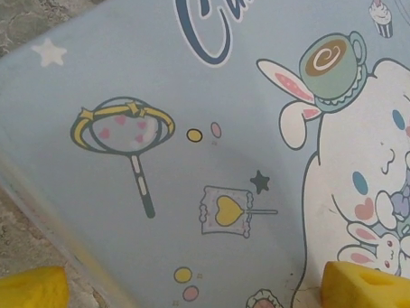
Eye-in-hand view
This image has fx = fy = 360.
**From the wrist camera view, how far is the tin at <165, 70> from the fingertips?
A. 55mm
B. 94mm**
A.

